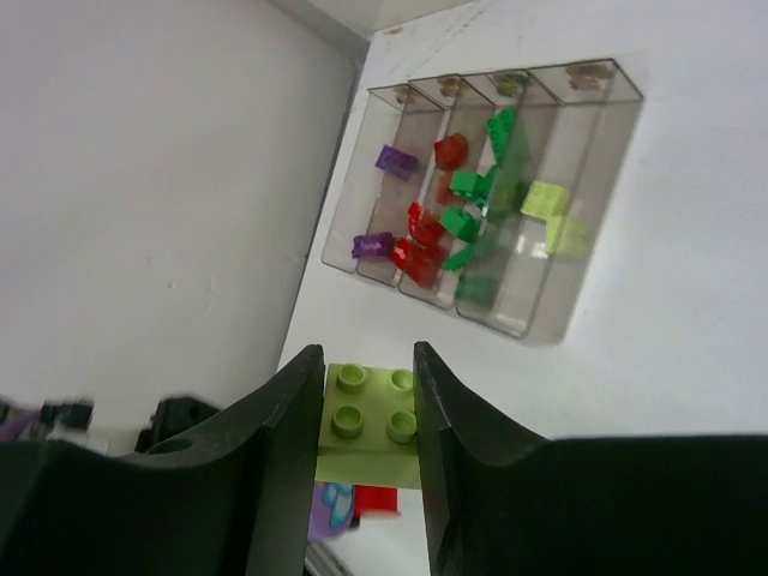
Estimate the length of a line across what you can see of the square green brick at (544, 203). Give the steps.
True size: about 3.2 cm
Endpoints: (541, 219), (550, 184)
Apparent size = sqrt((550 - 541)^2 + (219 - 184)^2) = 36 px
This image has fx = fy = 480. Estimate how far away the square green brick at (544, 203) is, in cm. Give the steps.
Distance = focal length * true size / apparent size = 480 * 3.2 / 36 = 42.7 cm
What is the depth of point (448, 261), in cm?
48.1
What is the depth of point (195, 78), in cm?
66.7
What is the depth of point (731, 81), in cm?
34.9
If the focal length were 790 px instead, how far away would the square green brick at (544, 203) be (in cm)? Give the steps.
Distance = focal length * true size / apparent size = 790 * 3.2 / 36 = 70.2 cm
